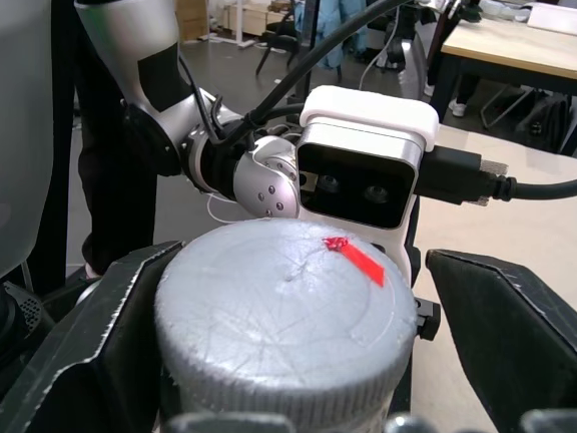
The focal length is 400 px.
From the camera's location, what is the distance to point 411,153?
0.139m

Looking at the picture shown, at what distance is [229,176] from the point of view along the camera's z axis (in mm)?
303

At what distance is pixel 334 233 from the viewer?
92 mm

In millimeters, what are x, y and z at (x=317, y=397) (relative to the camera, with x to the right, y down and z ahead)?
(4, 28, 60)

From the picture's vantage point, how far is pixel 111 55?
282 millimetres

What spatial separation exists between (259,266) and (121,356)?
2.8cm

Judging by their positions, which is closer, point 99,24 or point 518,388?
point 518,388

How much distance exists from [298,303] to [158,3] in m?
0.277

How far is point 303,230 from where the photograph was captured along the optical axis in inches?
3.59

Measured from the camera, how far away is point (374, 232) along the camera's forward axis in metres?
0.161

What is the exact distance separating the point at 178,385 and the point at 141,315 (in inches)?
0.55

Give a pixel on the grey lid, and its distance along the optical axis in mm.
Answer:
(282, 315), 67 mm

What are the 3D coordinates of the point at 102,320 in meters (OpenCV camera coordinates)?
(-0.030, 0.017, 0.062)

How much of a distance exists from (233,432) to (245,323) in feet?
0.063

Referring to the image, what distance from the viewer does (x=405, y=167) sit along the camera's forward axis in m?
0.138

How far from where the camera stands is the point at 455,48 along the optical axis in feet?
3.330

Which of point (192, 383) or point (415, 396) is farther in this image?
point (415, 396)

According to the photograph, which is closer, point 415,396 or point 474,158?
point 474,158
